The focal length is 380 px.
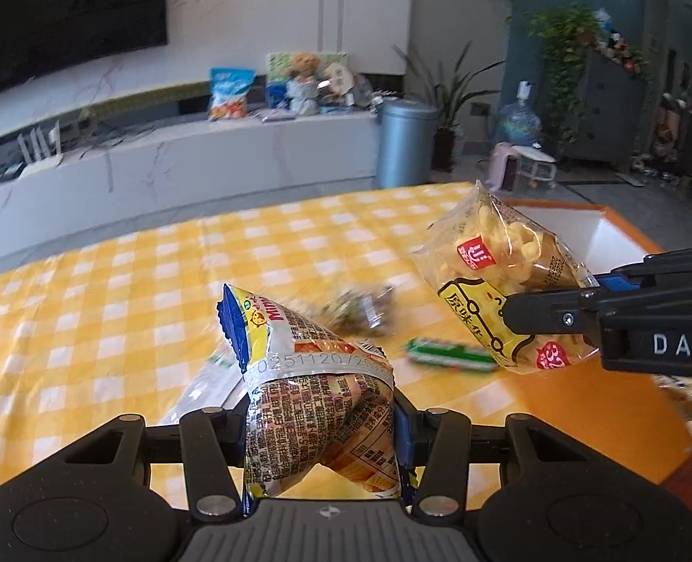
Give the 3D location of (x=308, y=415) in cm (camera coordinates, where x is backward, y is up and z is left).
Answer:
(-9.9, -3.7, 1.0)

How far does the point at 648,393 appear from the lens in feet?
0.95

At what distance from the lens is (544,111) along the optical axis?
224.2 cm

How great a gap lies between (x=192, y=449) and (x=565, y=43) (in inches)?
112.68

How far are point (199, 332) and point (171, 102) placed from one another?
4.905ft

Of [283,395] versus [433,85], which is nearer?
[283,395]

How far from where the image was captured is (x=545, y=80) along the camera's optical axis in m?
2.12

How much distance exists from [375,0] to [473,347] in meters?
1.86

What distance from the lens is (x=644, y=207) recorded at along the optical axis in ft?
6.81

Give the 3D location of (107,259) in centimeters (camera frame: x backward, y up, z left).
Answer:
(-43.5, 3.3, 31.6)

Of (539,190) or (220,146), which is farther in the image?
(539,190)

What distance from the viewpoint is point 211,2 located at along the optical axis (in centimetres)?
121.7

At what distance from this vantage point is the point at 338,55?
5.209 feet

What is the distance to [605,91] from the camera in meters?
2.06

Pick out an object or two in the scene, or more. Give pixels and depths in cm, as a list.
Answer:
- yellow checked tablecloth (73, 321): 33.9 cm
- crinkled foil snack bag (322, 413): 10.0 cm

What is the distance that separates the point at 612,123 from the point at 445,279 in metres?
3.22

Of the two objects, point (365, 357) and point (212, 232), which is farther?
point (212, 232)

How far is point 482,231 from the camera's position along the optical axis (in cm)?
15.5
